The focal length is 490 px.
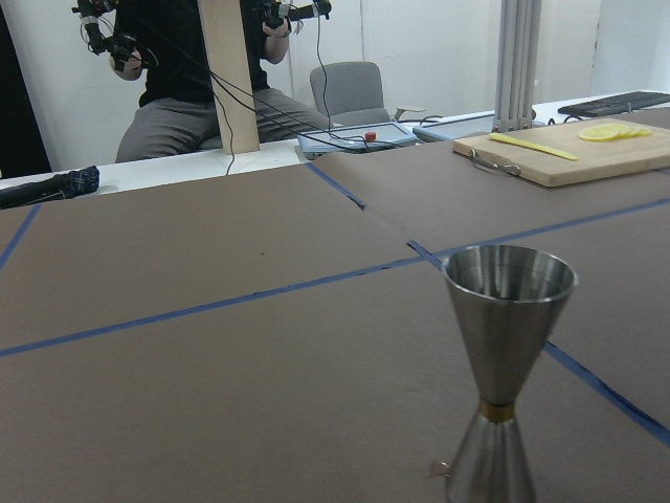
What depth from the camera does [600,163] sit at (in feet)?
2.092

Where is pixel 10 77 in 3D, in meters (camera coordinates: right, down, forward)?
(-1.376, -0.752, 2.051)

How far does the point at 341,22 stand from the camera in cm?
259.4

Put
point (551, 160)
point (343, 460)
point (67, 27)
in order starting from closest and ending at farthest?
point (343, 460), point (551, 160), point (67, 27)

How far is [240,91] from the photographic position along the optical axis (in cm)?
130.6

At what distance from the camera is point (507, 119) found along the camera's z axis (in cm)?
87.2

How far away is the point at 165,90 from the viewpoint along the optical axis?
1.613 m

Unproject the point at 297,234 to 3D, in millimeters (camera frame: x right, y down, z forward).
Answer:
(-42, -22, 539)

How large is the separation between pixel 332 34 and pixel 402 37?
42.6 centimetres

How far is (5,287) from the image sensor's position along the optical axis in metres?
0.469

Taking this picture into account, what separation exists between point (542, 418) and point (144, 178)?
1113 mm

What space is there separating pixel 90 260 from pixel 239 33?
94.1cm

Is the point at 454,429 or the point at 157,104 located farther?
the point at 157,104

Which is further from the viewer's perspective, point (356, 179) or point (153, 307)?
point (356, 179)

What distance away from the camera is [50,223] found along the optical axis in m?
0.626

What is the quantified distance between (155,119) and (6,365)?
4.180ft

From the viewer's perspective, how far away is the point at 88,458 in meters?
0.270

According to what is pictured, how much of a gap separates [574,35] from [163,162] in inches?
87.82

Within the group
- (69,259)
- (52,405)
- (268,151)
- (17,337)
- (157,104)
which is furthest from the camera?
(157,104)

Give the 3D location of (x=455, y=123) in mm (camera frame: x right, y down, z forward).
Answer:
(345, -376, 1396)

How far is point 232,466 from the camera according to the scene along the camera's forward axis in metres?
0.259

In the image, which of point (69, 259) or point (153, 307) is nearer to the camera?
point (153, 307)

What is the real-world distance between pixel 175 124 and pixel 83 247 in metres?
1.063
